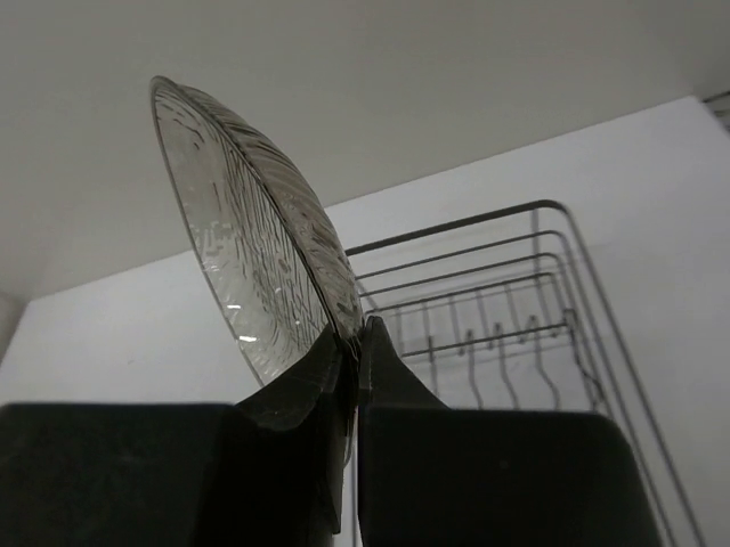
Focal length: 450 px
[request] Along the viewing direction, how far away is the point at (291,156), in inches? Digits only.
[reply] 23
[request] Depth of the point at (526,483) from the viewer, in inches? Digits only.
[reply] 1
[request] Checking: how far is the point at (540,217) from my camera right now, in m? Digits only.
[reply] 0.53
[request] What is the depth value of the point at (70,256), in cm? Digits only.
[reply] 72
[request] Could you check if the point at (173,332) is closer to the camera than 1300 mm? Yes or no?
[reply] Yes.
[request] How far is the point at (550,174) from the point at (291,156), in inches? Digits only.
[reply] 13
